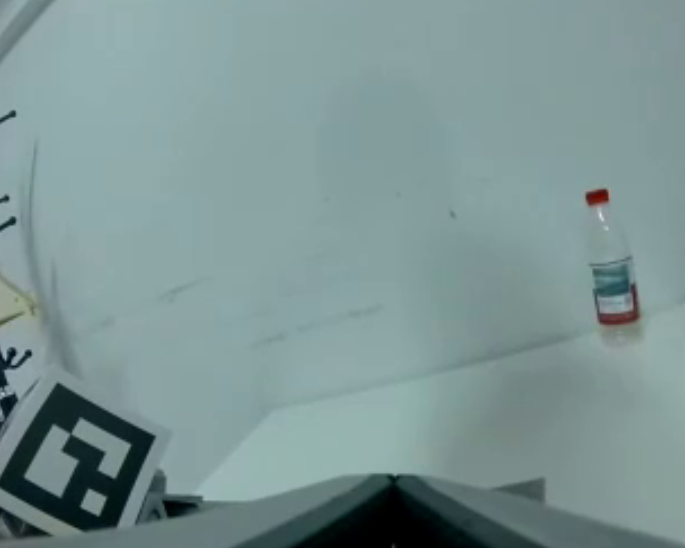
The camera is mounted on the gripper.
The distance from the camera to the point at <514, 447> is 29 centimetres.
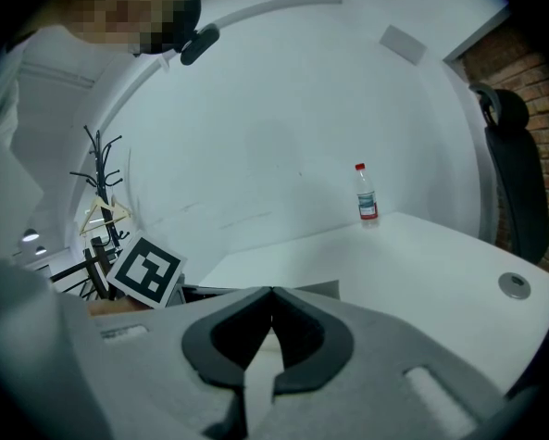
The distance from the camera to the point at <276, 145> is 53 centimetres.
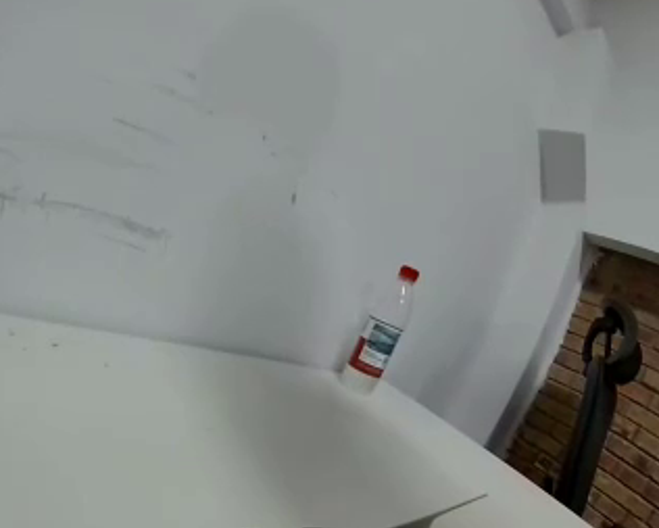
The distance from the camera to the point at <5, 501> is 8 centimetres.
